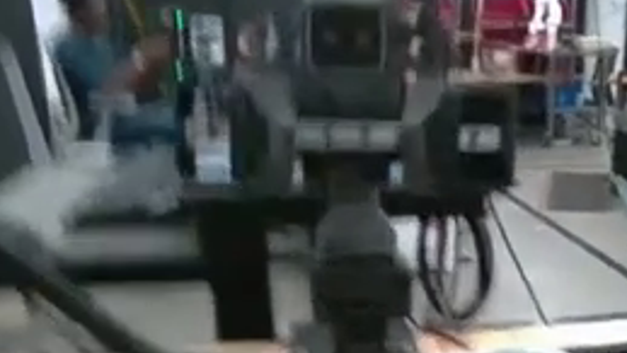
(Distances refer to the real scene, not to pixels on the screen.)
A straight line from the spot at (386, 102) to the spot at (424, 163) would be 0.045 metres long.
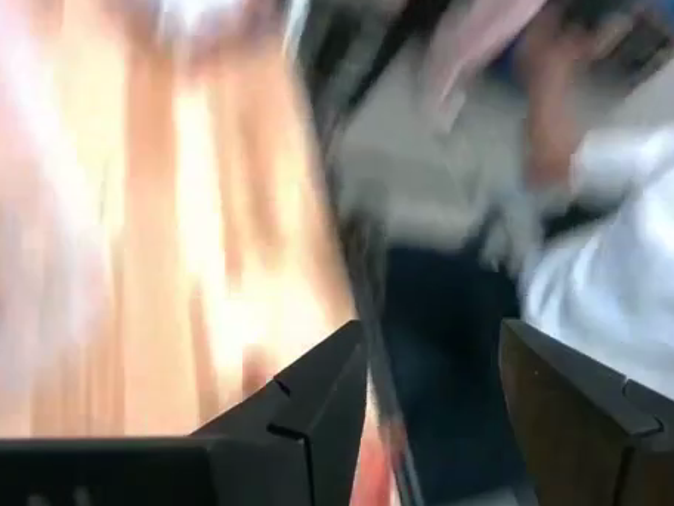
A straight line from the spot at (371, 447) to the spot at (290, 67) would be 0.521 metres long.
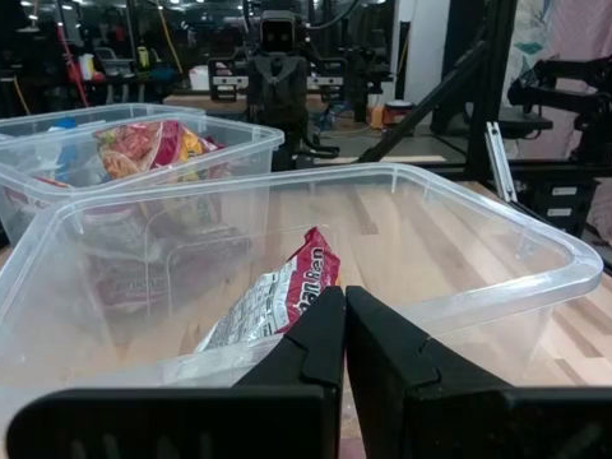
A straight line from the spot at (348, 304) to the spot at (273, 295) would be 0.124 metres long.
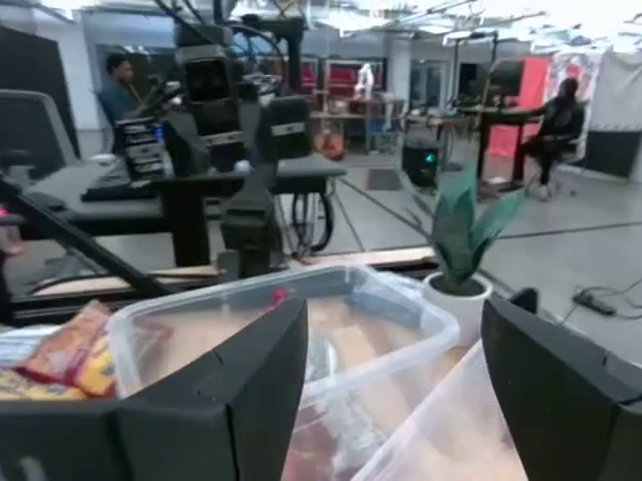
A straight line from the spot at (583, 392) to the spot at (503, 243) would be 3.832 metres long.
